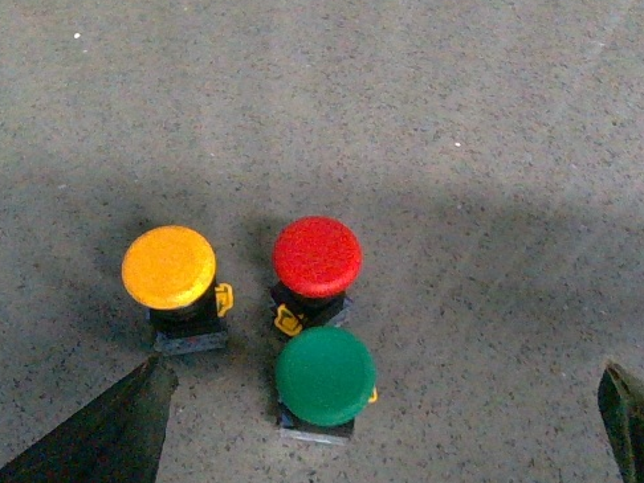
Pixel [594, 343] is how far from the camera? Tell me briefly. Looks like 27.6cm.
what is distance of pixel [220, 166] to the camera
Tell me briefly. Roughly 33.1cm.
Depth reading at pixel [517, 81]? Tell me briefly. About 38.8cm.
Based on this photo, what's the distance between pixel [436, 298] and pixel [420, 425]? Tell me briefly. ~7.1cm
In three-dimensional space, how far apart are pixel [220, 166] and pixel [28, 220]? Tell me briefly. Straight line: 11.4cm.
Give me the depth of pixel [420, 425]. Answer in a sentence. I'd estimate 24.7cm.
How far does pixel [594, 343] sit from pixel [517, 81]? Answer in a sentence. I get 20.5cm.
